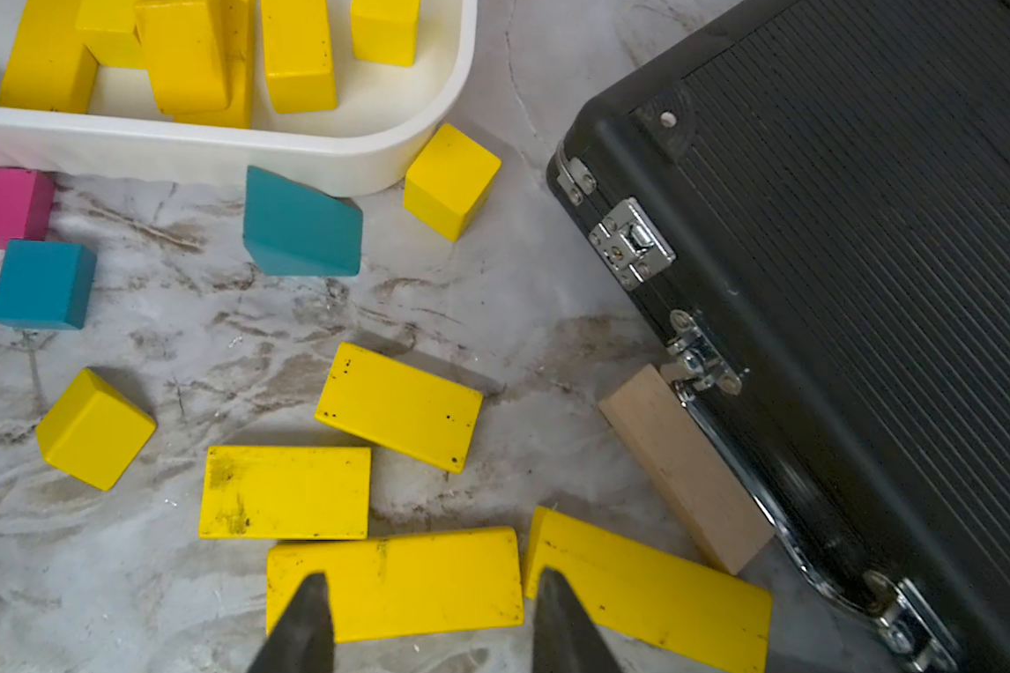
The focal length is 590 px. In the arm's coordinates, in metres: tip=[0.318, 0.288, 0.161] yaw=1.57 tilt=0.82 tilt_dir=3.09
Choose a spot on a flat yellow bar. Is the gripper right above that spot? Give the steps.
Flat yellow bar: at (397, 580)
Where the gripper would land: (415, 549)
Offset right in the picture ≈ -0.007 m
Offset up in the picture ≈ -0.009 m
Picture right, in the arm's axes = (cos(yaw), sin(yaw)) = (cos(1.57), sin(1.57)) = (0.001, 1.000)
Picture up, in the arm's axes = (-sin(yaw), cos(yaw)) = (-1.000, 0.001)
Move = offset right × picture right + offset up × picture up = -0.007 × (0.001, 1.000) + (-0.009) × (-1.000, 0.001) = (0.009, -0.007) m
Goal = tip + move = (0.318, 0.288) + (0.009, -0.007) = (0.327, 0.281) m
Distance to move = √(0.009² + (-0.007)²) = 0.011 m
Lined up (within 0.02 m)? 0.011 < 0.02, so yes
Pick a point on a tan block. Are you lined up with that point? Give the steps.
Tan block: at (681, 465)
Where the gripper would land: (415, 549)
Offset right in the picture ≈ 0.104 m
Offset up in the picture ≈ 0.029 m
Picture right, in the arm's axes = (cos(yaw), sin(yaw)) = (cos(1.57), sin(1.57)) = (0.001, 1.000)
Picture up, in the arm's axes = (-sin(yaw), cos(yaw)) = (-1.000, 0.001)
Move = offset right × picture right + offset up × picture up = 0.104 × (0.001, 1.000) + 0.029 × (-1.000, 0.001) = (-0.029, 0.104) m
Goal = tip + move = (0.318, 0.288) + (-0.029, 0.104) = (0.289, 0.392) m
Distance to move = √((-0.029)² + 0.104²) = 0.108 m
Lined up (within 0.02 m)? 0.108 ≥ 0.02, so no
